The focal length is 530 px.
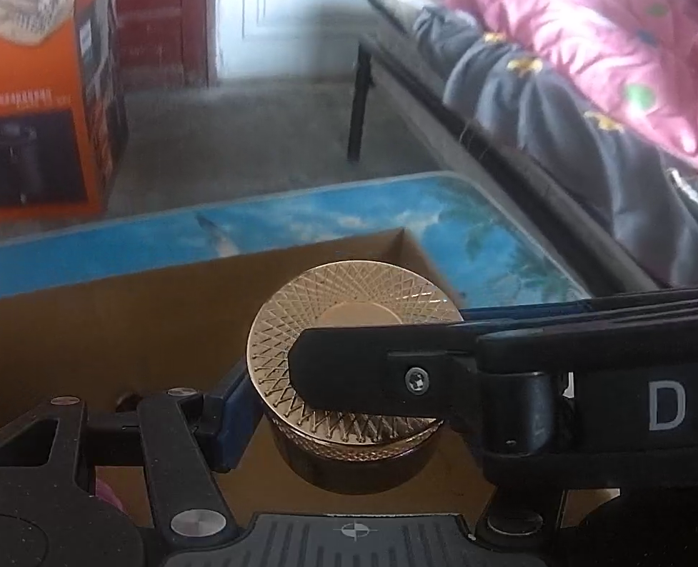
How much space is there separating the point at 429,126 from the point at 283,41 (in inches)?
43.08

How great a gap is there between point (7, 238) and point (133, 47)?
3.026 ft

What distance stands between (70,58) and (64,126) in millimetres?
166

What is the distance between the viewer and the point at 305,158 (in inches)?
60.07

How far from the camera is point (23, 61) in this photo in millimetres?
932

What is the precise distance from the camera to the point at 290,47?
187.8cm

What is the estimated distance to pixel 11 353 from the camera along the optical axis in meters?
0.268

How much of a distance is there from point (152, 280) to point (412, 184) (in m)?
0.360

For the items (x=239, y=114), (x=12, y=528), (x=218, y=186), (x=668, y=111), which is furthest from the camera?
(x=239, y=114)

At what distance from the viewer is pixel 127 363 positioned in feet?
1.003

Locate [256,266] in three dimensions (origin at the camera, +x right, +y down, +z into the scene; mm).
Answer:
(-52, -9, 300)

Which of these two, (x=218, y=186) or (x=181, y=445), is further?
(x=218, y=186)

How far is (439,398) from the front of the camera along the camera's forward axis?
88 millimetres

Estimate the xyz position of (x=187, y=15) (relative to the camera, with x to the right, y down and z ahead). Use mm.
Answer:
(-583, -945, 1680)

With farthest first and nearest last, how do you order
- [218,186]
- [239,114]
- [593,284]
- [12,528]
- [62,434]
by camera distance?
[239,114] → [218,186] → [593,284] → [62,434] → [12,528]

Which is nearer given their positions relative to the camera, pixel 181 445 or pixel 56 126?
pixel 181 445

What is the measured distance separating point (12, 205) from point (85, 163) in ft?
0.819

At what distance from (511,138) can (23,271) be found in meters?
0.605

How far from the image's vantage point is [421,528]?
0.214ft

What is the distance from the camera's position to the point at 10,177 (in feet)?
3.648

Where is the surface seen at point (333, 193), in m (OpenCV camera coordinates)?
(-0.016, -0.093, 0.549)

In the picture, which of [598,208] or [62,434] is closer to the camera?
[62,434]

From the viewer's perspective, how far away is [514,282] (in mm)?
464
